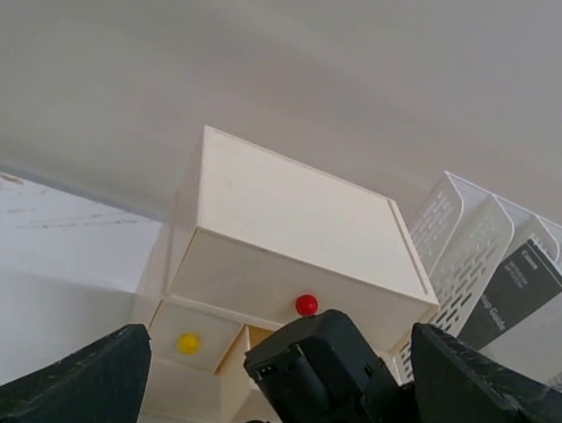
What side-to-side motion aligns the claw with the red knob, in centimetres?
1.5 cm to the right

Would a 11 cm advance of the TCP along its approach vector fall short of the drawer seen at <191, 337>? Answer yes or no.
Yes

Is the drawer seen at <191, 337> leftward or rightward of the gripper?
Left

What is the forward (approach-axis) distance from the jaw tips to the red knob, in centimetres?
About 17.6 cm

